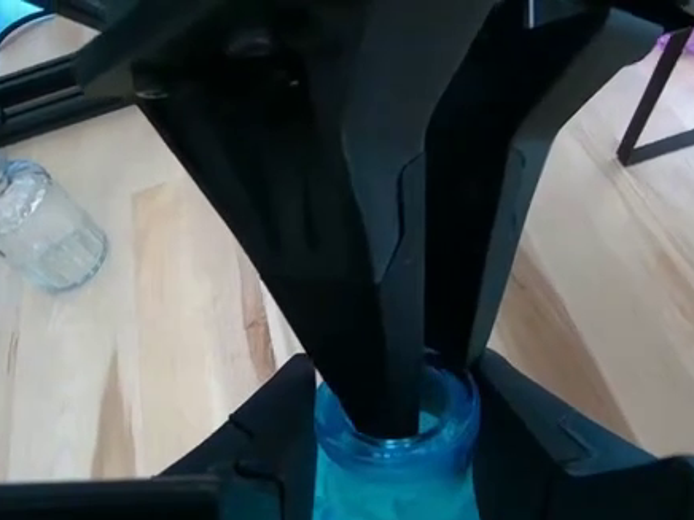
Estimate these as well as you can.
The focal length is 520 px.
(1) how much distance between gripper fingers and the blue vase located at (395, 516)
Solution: 28 mm.
